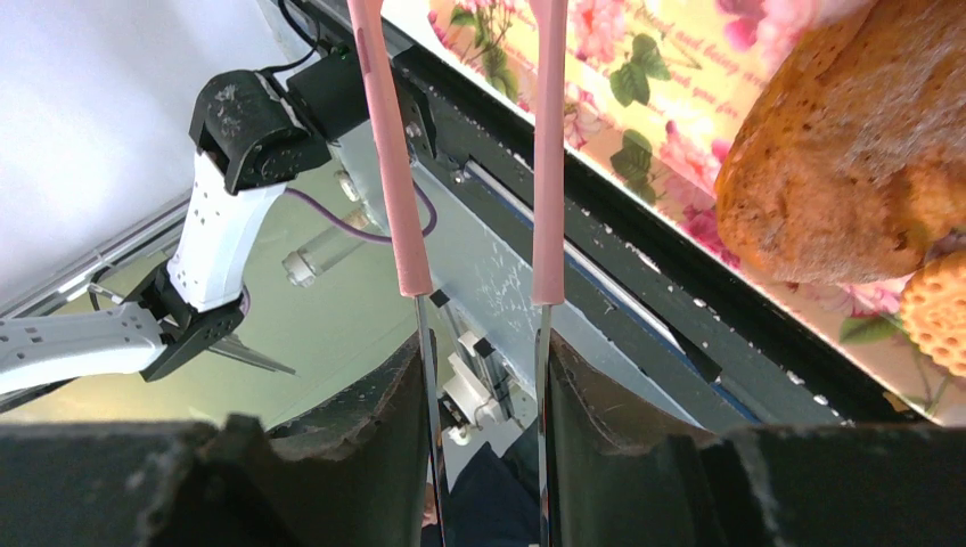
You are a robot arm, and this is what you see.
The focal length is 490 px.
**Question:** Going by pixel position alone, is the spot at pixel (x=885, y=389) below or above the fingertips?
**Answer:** below

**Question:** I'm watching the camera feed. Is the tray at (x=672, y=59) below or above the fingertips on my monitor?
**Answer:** above

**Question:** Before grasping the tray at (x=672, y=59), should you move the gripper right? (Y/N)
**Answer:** Y

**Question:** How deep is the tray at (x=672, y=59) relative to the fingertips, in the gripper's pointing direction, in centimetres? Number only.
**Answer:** 8.1

